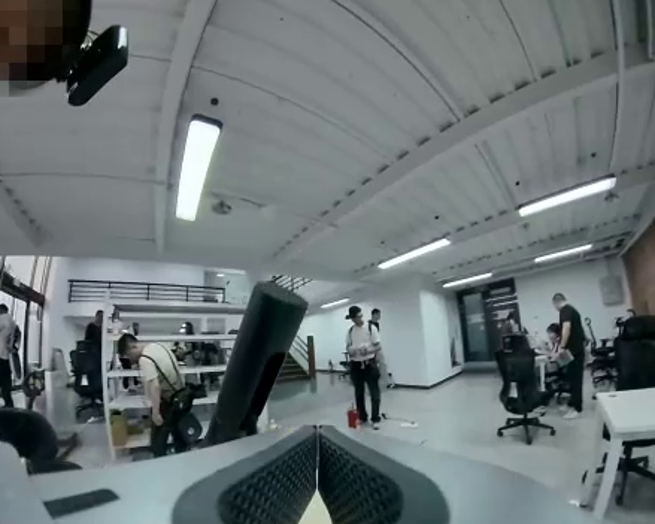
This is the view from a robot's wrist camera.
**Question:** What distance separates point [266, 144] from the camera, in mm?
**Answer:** 1941 mm

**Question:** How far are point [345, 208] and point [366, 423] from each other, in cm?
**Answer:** 303.1 cm

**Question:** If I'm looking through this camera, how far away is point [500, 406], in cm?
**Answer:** 260.5 cm

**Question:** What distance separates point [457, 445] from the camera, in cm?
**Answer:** 179.2 cm

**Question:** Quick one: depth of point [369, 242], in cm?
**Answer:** 397.5 cm

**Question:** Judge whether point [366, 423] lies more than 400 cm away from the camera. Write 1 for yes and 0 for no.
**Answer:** 0

